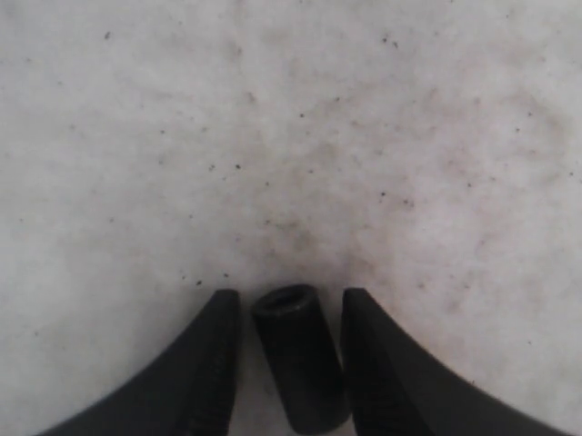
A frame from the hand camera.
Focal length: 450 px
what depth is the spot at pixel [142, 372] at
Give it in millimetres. Roughly 77 millimetres
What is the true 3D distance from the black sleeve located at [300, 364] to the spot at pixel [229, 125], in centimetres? Roughly 6.2 centimetres
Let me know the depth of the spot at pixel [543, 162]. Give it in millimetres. Roughly 129 millimetres
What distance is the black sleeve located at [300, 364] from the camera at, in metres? Roughly 0.109 metres
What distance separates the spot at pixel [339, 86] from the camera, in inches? Roughly 4.6 inches
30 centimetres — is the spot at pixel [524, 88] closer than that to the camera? Yes
